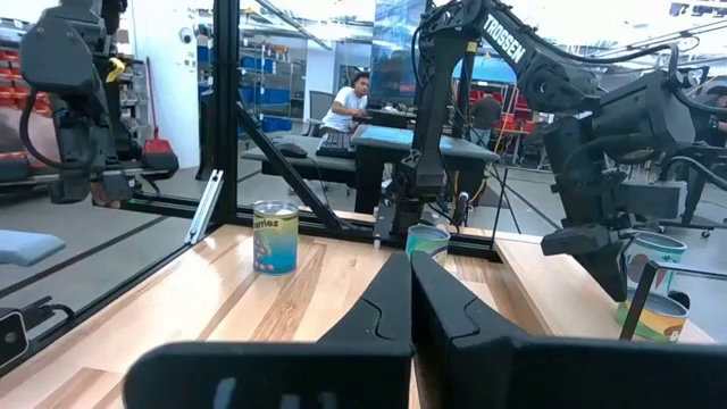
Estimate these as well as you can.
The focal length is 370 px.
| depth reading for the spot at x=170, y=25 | 358.5 cm |
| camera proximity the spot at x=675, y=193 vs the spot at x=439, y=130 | The spot at x=675, y=193 |
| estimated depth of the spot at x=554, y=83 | 41.7 cm |
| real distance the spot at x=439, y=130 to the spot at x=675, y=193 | 36.7 cm |
